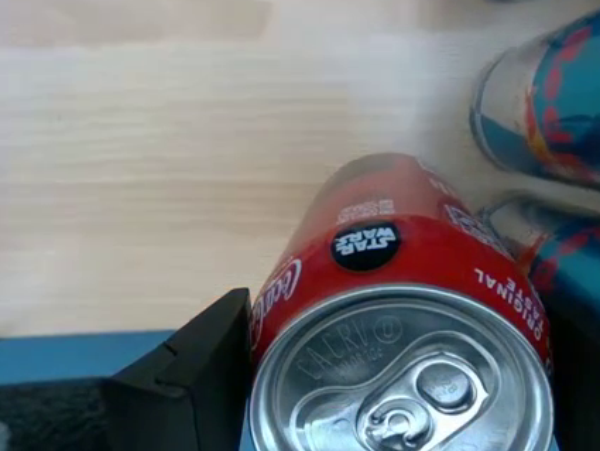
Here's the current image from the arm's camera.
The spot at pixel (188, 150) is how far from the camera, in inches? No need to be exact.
8 inches

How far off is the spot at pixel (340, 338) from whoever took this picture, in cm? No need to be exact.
8 centimeters

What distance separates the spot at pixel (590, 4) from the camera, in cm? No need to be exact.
17 centimeters

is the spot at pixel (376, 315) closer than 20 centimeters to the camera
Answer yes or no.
yes

